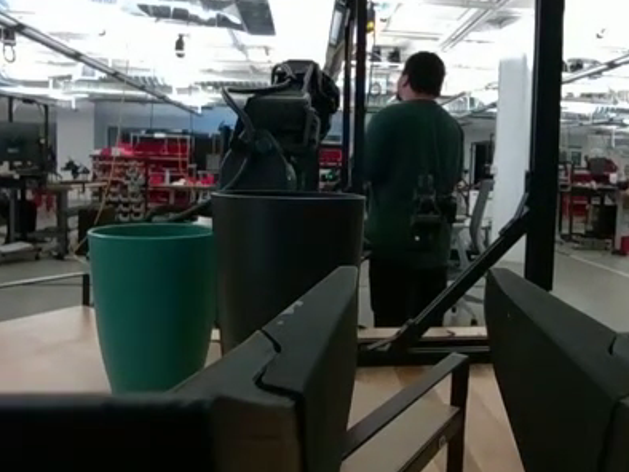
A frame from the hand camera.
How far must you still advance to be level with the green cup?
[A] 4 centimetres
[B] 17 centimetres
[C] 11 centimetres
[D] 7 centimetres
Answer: [B] 17 centimetres
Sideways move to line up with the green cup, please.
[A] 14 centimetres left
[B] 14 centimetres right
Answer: [A] 14 centimetres left
